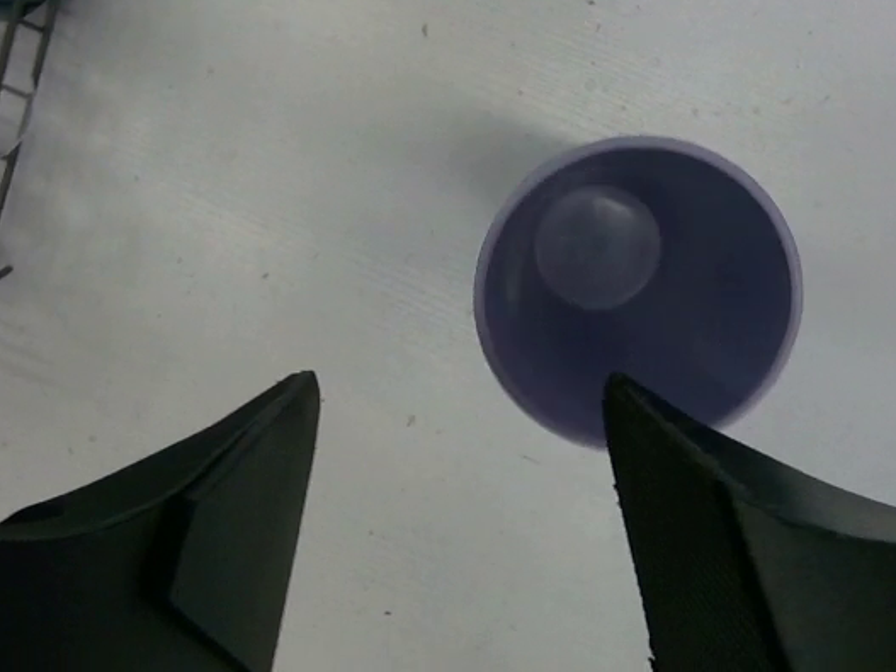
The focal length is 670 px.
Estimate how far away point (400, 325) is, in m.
0.326
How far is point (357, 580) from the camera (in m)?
0.361
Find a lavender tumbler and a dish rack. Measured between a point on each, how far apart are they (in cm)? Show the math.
Lavender tumbler: pixel (640, 259), depth ≈ 29.1 cm
Dish rack: pixel (0, 17), depth ≈ 28.1 cm
Difference across the image ≈ 29.2 cm
Depth difference = 29.1 - 28.1 = 1.0 cm
Total distance = √(difference across the image² + depth difference²) = √(29.2² + 1.0²) = 29.2 cm
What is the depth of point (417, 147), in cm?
30.6
